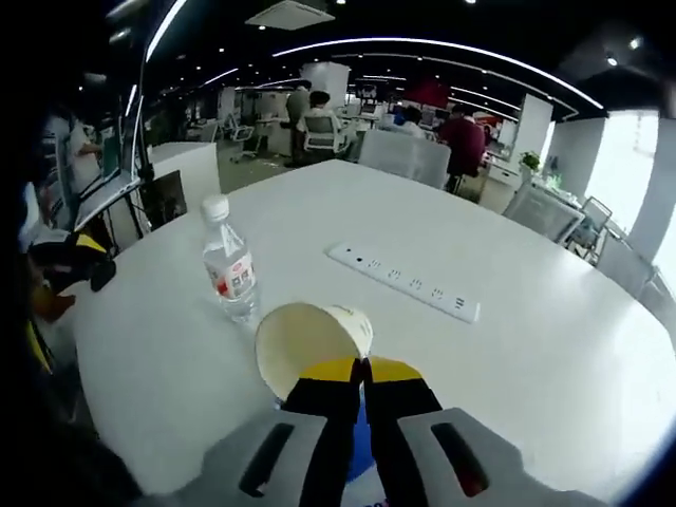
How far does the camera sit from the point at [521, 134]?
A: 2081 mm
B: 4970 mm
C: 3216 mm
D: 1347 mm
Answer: C
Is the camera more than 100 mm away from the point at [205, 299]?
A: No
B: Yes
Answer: B
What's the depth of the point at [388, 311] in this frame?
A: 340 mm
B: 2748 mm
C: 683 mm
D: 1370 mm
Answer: A
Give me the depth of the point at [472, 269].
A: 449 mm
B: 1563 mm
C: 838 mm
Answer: A
